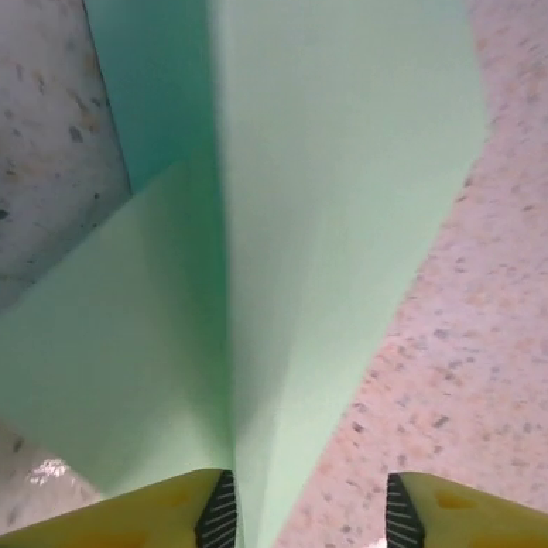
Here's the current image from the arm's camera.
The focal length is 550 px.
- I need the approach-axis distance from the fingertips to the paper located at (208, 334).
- Approx. 0.034 meters
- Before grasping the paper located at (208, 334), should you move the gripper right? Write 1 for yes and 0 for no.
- 0
